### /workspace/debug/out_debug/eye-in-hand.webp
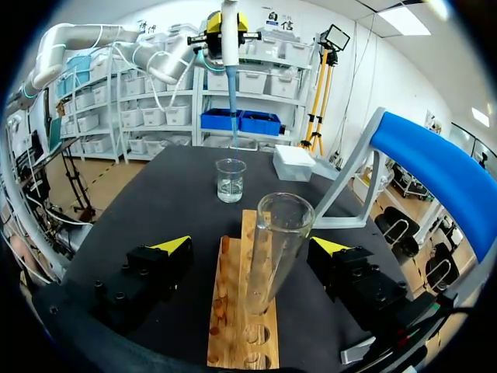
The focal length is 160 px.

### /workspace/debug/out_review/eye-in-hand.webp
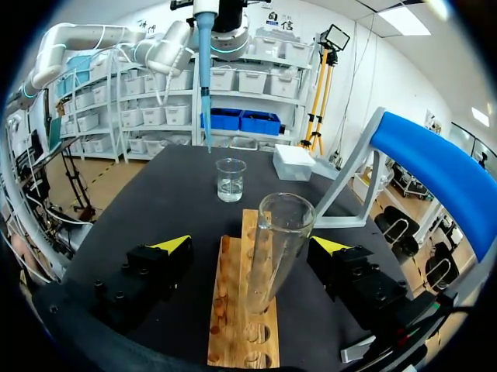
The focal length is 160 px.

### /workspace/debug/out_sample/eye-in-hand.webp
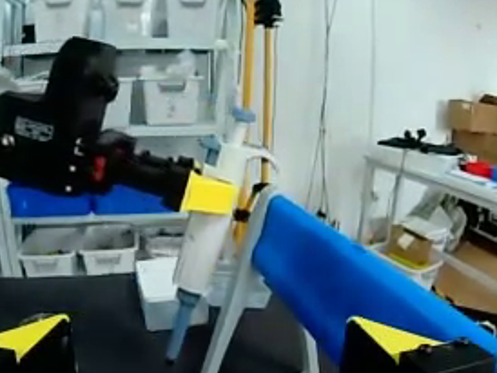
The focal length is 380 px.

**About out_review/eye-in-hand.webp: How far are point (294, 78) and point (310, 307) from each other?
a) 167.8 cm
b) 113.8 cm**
a) 167.8 cm

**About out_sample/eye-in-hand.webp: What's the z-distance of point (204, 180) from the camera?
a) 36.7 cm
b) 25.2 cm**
b) 25.2 cm

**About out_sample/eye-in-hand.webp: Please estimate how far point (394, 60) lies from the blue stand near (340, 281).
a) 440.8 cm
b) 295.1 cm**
b) 295.1 cm

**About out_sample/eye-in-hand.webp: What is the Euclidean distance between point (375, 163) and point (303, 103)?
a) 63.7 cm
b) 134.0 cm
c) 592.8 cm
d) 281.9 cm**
a) 63.7 cm

